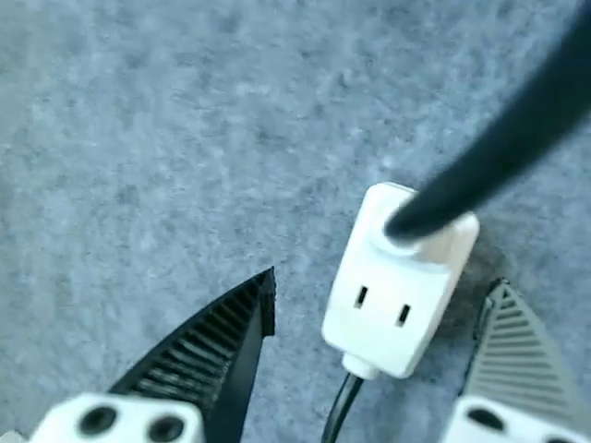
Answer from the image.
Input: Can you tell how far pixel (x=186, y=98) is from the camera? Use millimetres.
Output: about 147 mm
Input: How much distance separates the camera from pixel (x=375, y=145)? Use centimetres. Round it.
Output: about 13 cm
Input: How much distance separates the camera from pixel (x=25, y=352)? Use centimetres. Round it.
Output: about 22 cm
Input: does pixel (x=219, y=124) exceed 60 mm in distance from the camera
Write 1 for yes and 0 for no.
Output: 1
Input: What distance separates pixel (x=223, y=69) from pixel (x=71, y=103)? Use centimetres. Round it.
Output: about 7 cm
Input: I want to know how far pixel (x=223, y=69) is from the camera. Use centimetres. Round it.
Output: about 14 cm
